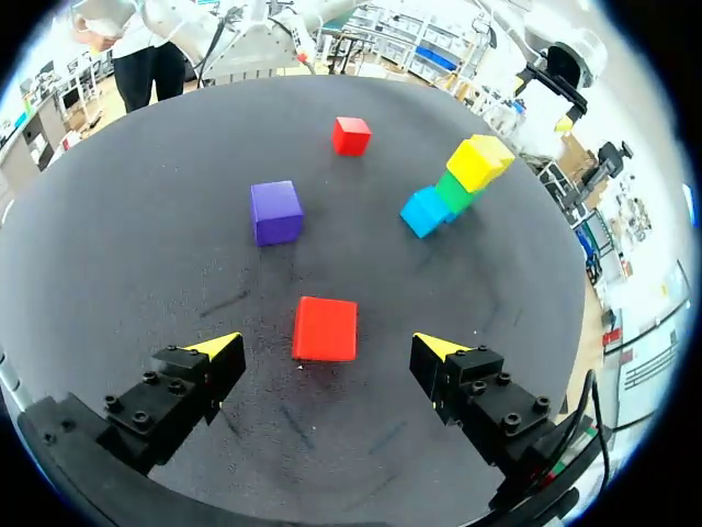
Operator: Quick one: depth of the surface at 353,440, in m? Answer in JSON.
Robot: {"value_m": 0.104}
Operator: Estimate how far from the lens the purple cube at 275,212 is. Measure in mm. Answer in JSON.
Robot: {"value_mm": 132}
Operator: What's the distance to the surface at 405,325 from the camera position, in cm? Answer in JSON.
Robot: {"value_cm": 14.7}
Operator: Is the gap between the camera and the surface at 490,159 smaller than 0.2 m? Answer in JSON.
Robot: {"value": true}
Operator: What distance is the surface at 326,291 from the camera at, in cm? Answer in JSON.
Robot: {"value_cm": 14.7}
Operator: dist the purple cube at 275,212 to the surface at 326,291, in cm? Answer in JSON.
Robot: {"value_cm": 5.8}
